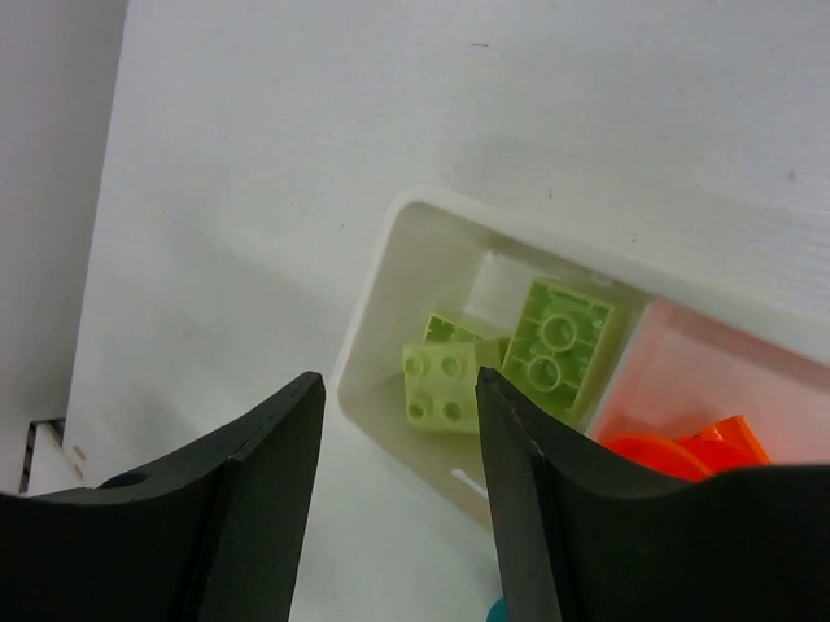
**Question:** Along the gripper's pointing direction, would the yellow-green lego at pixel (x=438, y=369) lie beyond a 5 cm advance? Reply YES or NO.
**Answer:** NO

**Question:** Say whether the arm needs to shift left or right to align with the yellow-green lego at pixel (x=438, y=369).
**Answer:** Right

